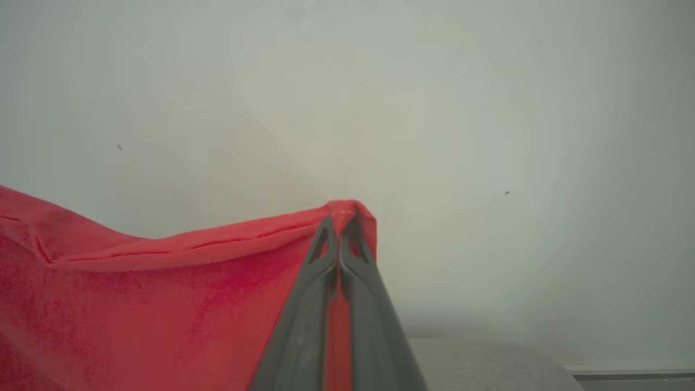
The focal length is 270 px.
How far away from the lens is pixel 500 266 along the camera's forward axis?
0.452 meters

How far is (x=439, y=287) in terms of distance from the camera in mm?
487

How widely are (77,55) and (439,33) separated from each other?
465 millimetres

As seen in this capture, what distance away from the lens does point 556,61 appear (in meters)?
0.285

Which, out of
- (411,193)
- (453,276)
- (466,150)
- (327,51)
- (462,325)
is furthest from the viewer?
(462,325)

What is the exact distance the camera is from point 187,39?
0.318m

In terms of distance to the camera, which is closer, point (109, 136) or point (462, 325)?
point (109, 136)

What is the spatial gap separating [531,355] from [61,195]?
0.840 metres

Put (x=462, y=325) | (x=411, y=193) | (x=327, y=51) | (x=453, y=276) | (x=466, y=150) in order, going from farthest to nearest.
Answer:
(x=462, y=325) > (x=453, y=276) > (x=411, y=193) > (x=466, y=150) > (x=327, y=51)

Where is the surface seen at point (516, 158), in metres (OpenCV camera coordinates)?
(0.227, -0.076, 0.352)

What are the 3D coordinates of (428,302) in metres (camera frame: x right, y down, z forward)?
(0.155, 0.168, 0.507)

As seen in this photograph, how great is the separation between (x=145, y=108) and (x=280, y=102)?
0.196 metres

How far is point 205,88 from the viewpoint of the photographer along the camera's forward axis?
0.344 metres

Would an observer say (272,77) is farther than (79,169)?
No

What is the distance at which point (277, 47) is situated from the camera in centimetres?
31.5

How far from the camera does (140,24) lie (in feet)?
1.022

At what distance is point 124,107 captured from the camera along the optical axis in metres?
0.363

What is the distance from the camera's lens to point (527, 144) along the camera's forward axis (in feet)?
1.115

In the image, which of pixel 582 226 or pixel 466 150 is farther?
pixel 582 226

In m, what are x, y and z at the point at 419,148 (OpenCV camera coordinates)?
(0.098, -0.091, 0.361)

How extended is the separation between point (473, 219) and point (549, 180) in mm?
113

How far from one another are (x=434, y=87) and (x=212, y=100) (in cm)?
28.8

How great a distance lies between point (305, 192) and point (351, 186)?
0.072 meters
